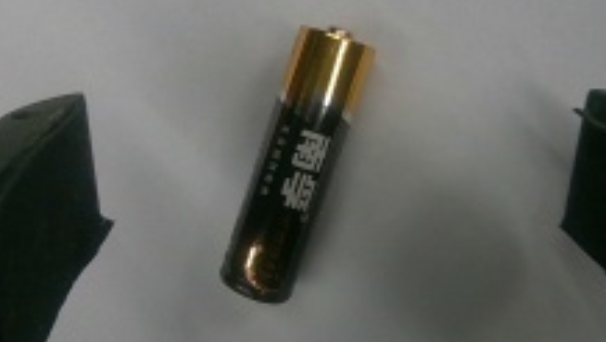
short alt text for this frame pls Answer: Battery between dark gripper fingers
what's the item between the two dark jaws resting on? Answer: It's lying on a plain light grey surface.
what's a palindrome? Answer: It's a word or phrase that reads the same forwards and backwards, like "level".
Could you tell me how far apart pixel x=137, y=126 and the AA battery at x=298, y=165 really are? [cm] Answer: 3.9
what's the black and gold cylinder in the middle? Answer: A battery
